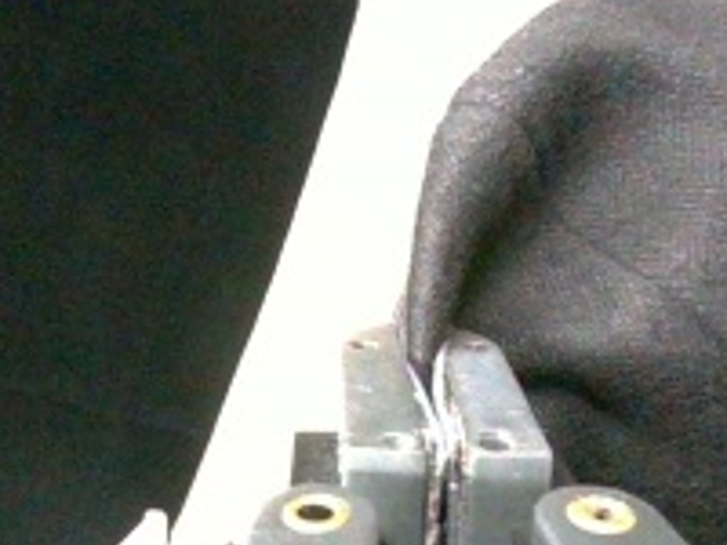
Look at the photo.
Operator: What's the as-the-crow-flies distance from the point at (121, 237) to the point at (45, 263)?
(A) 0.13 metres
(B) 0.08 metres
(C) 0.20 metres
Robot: (A)
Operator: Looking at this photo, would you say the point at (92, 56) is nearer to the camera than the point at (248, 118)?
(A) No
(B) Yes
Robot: (B)
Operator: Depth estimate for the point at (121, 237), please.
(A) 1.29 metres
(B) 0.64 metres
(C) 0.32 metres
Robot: (A)
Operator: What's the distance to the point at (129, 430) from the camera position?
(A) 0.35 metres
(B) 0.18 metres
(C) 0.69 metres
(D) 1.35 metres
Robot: (D)
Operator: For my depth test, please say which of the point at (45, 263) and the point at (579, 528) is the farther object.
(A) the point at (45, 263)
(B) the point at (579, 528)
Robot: (A)
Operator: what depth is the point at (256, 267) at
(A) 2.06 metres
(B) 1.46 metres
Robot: (B)
